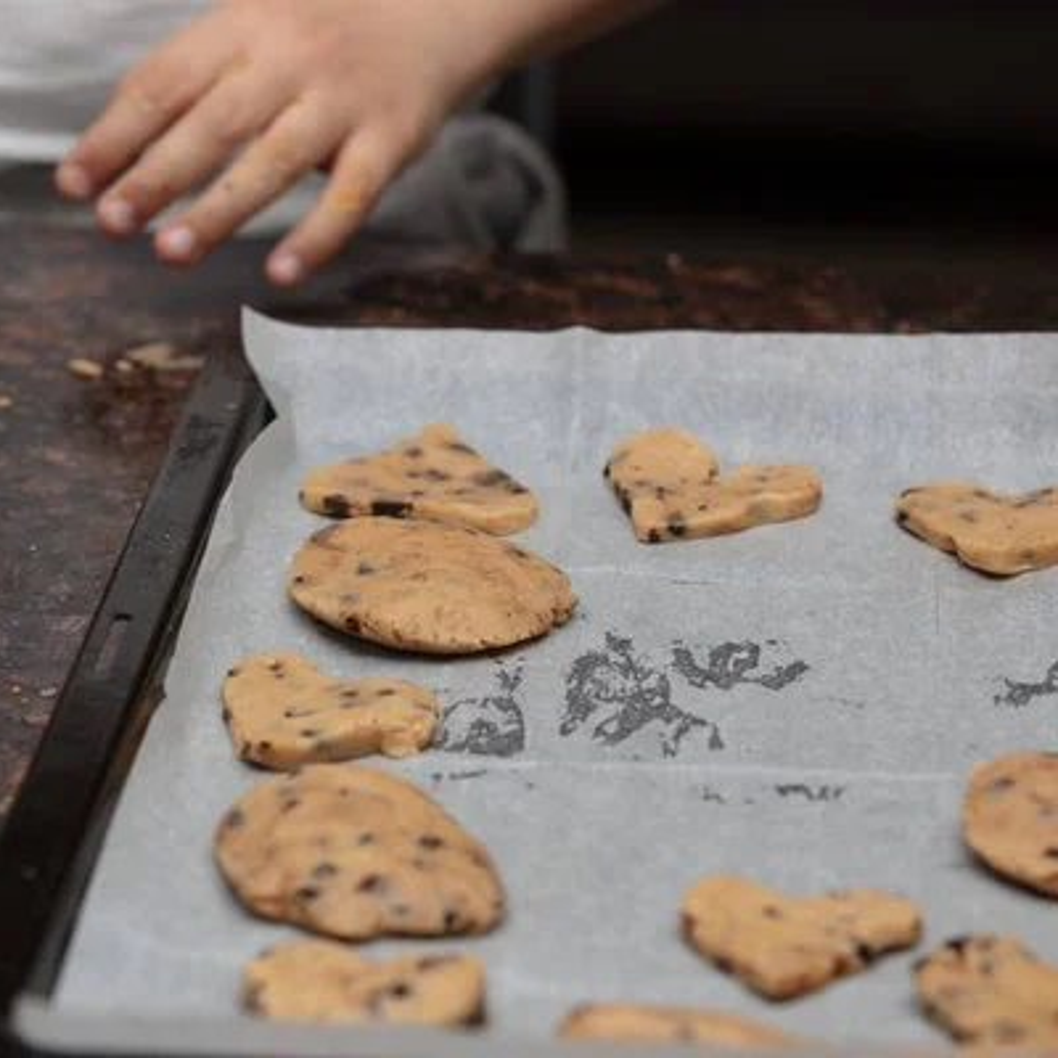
real length of the raw cookie dough at column 355, row 858? No need to be exact. Tell me briefly. Best guess, 70 mm.
Depth reading at the raw cookie dough at column 355, row 858? No need to be exact. Tell me briefly. It's about 817 mm away.
If you measured straight from the raw cookie dough at column 355, row 858 to the heart-shaped cookie dough at column 792, row 932 with a ruler, what would you get? No need to be exact. Tell me briefly. Around 106 mm, point to point.
